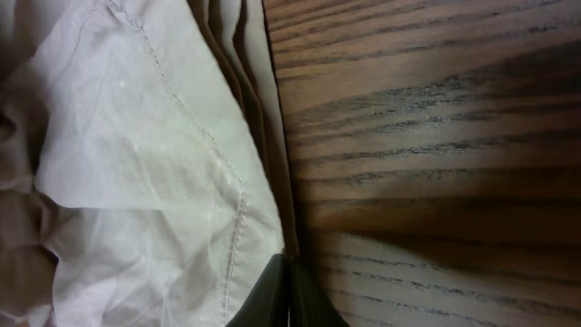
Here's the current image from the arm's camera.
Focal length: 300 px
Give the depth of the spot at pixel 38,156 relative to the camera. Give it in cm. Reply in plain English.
I'd say 21.8 centimetres.

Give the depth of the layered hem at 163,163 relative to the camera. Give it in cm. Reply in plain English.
I'd say 14.3 centimetres.

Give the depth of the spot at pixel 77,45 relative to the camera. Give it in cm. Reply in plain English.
I'd say 17.0 centimetres.

